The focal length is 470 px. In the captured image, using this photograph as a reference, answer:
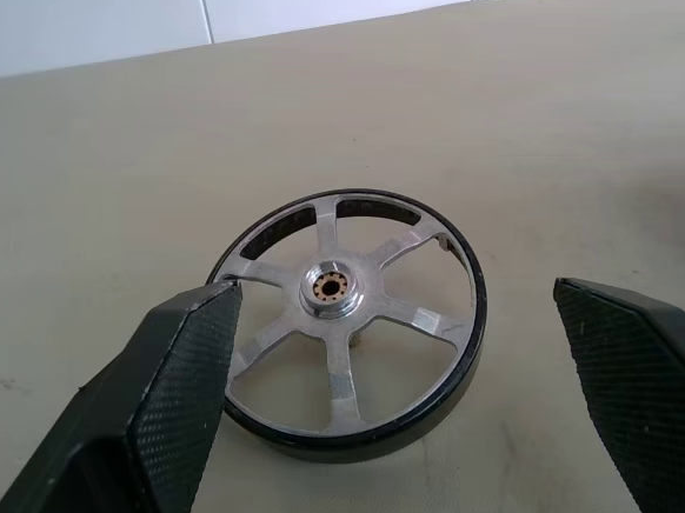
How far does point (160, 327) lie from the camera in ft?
0.24

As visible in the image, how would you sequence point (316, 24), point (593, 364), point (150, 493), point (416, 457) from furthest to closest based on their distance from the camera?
point (316, 24) → point (416, 457) → point (593, 364) → point (150, 493)

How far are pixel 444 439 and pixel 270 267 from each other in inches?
2.67

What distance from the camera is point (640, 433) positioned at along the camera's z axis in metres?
0.07

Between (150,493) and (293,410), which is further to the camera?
(293,410)

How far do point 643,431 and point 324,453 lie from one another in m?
0.07

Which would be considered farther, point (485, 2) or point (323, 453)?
point (485, 2)

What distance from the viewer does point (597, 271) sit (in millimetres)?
162

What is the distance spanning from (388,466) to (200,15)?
0.54 metres

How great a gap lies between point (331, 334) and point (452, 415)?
0.137 ft

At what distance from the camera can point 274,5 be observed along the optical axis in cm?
53.4

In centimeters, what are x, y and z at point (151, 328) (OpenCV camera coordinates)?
(-3.0, 1.1, 7.3)

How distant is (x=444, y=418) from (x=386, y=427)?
0.03m

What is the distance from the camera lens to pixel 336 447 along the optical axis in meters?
0.11

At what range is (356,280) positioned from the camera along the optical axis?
124mm

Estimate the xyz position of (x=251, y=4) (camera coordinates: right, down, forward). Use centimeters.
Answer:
(-10.5, -29.1, 52.5)

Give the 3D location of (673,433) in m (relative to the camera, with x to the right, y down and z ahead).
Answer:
(0.048, 0.025, 0.065)

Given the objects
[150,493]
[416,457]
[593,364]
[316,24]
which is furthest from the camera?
[316,24]

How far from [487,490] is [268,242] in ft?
0.31

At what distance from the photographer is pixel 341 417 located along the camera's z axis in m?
0.11

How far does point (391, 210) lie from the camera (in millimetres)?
145

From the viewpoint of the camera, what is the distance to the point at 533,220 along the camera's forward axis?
19.3 centimetres
